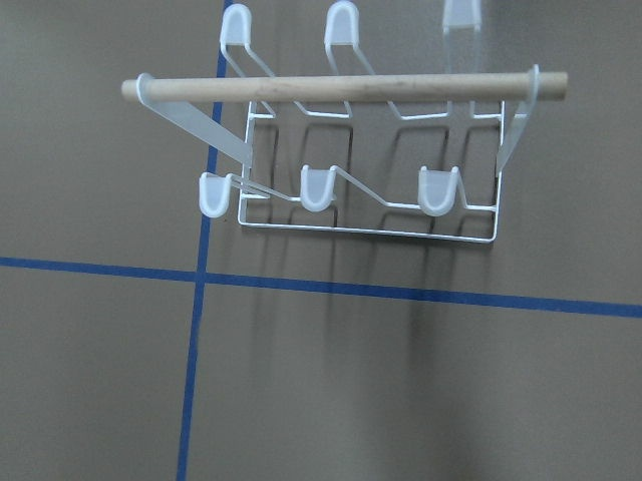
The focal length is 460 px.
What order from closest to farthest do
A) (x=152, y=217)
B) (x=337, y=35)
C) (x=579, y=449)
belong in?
1. (x=337, y=35)
2. (x=579, y=449)
3. (x=152, y=217)

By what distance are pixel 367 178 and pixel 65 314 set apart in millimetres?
342

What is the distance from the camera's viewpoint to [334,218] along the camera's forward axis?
1.375 feet

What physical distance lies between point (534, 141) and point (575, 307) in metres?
0.14

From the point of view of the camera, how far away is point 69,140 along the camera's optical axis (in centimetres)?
50.2

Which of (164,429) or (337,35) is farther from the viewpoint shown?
(164,429)

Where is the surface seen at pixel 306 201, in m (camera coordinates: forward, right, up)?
(0.265, -0.009, 0.021)

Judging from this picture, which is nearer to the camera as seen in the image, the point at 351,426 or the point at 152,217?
the point at 351,426

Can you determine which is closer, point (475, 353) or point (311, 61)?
point (475, 353)

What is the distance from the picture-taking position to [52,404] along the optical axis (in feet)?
1.56

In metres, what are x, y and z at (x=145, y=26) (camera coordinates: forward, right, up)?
(0.491, -0.187, 0.226)

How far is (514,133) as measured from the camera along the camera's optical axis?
290 mm

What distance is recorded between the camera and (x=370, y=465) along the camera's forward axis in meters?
0.39

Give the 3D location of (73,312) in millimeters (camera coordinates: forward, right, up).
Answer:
(481, -258, -76)

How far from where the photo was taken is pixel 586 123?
377 mm

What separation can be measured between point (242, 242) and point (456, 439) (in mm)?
254

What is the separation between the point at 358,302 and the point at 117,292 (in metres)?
0.25

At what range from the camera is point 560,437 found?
0.36 meters

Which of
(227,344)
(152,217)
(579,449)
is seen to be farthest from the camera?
(152,217)

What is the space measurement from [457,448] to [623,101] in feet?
1.02

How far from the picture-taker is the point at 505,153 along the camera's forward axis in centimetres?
33.8

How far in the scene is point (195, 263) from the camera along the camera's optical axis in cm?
45.2

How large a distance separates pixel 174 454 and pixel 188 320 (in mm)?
127
